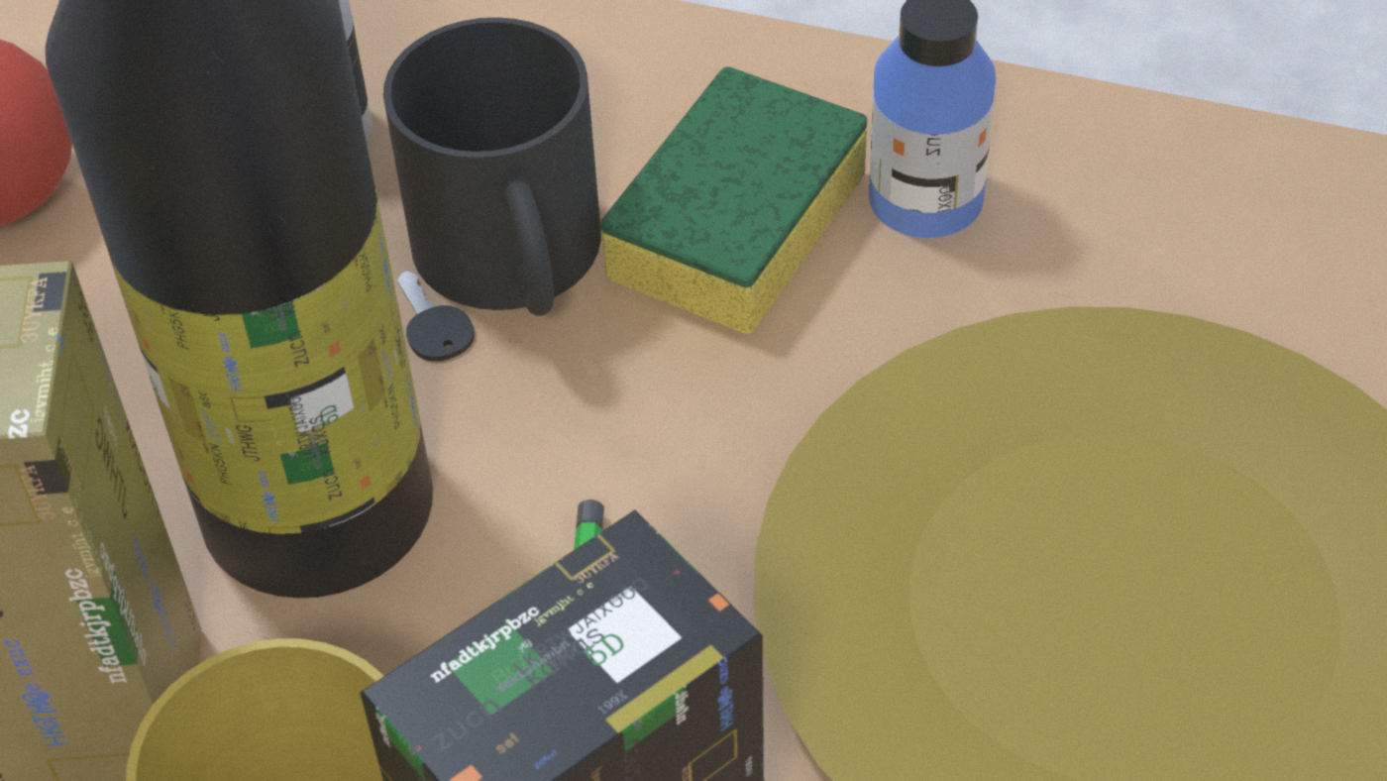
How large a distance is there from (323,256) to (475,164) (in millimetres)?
154

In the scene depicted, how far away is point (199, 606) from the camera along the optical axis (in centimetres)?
82.1

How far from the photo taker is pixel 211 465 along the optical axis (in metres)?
0.77

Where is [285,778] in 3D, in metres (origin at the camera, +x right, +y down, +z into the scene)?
(-0.135, 0.128, 0.746)

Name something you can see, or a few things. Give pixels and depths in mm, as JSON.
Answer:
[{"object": "sponge", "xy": [735, 198], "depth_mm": 899}, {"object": "mug", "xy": [497, 190], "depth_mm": 858}]

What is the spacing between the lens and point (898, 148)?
35.27 inches

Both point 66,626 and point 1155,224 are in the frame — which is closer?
point 66,626

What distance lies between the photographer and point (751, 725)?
2.122 feet

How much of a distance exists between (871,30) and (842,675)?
1.29 m

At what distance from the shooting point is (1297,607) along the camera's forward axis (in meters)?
0.80

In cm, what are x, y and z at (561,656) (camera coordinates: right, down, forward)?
(-3.6, 7.2, 61.2)

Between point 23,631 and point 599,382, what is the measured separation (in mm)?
267

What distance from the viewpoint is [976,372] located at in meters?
0.87

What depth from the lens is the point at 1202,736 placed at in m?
0.77

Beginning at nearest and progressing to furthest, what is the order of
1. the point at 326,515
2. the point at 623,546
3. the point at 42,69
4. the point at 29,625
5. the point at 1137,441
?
the point at 623,546, the point at 29,625, the point at 326,515, the point at 1137,441, the point at 42,69

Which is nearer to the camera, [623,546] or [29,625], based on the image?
[623,546]

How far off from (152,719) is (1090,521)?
345 millimetres

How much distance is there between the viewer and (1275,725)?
772 mm
